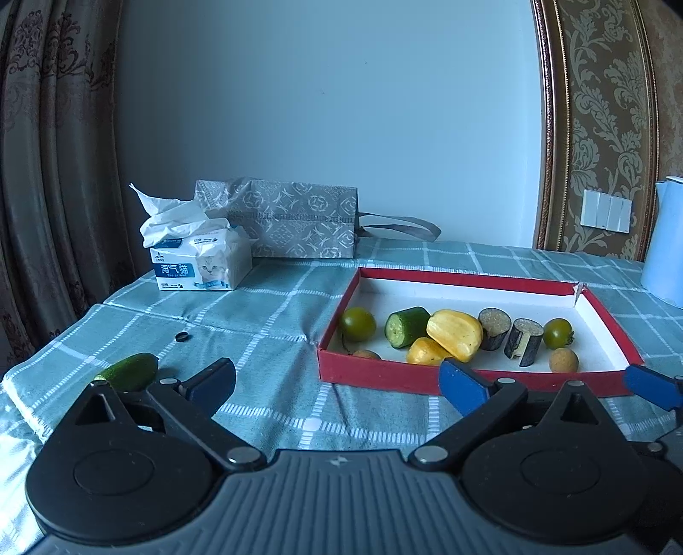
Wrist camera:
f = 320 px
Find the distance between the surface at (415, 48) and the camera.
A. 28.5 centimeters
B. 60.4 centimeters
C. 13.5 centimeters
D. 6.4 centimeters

B.

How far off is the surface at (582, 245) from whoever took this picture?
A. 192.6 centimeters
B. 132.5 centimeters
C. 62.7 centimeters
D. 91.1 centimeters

C.

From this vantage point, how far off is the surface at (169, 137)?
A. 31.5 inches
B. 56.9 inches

A.

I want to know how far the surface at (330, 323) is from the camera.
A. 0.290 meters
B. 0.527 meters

A.

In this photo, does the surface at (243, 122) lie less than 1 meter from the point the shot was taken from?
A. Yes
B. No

A.

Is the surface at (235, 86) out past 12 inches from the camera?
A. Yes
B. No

A.

